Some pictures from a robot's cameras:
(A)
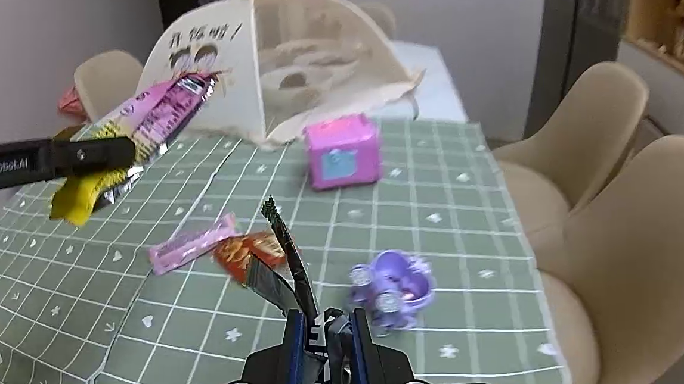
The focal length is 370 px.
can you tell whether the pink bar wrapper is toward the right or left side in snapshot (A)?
left

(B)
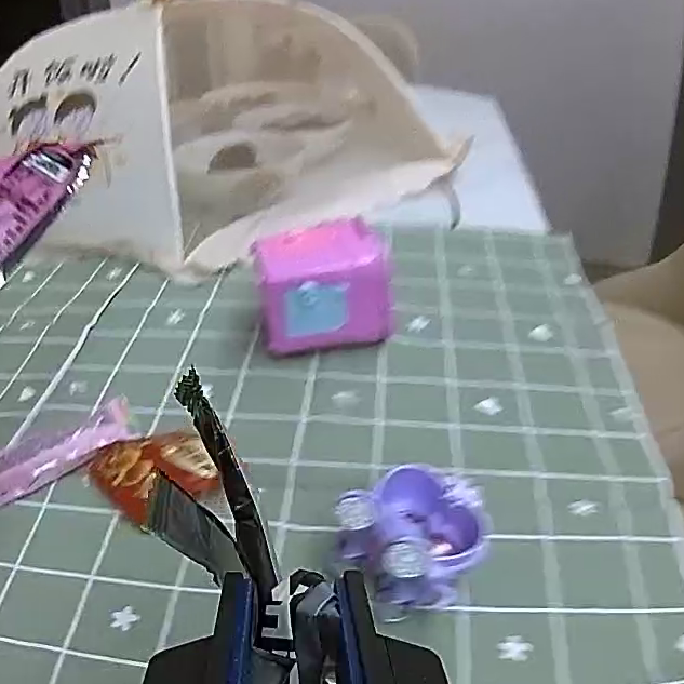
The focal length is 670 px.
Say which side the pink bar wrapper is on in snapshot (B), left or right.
left

